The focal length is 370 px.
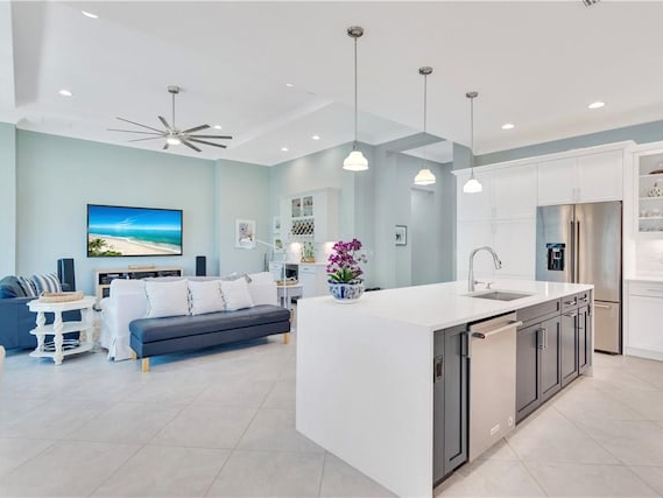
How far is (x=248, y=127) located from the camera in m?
6.58

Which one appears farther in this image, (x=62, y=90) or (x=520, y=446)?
(x=62, y=90)

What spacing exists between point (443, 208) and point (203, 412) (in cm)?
731

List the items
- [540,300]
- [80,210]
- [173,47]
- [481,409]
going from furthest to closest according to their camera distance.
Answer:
[80,210] > [173,47] > [540,300] > [481,409]

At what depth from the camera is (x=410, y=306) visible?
2269 mm

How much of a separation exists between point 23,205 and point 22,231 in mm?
438

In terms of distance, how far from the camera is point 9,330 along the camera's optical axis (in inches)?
159

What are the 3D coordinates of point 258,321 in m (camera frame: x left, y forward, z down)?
(0.87, 4.38, 0.85)

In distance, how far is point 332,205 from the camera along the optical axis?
6969 mm

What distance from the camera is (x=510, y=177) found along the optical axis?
4.96 metres

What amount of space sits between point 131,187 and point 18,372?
4.71m

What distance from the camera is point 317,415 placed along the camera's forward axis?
2307mm

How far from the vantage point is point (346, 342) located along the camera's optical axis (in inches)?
83.1

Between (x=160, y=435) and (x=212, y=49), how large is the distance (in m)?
2.89

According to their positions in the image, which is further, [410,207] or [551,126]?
[410,207]

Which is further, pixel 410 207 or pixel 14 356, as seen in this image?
pixel 410 207

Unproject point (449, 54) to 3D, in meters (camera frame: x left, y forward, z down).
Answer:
(-0.97, 3.04, -1.61)

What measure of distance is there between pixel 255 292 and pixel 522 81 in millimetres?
3830

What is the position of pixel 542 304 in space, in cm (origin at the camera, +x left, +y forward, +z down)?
(-154, 268, 41)

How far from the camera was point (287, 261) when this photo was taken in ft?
26.1

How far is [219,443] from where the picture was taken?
2.30 m

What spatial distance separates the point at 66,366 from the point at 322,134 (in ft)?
16.0

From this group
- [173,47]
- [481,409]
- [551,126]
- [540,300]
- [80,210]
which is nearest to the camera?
[481,409]
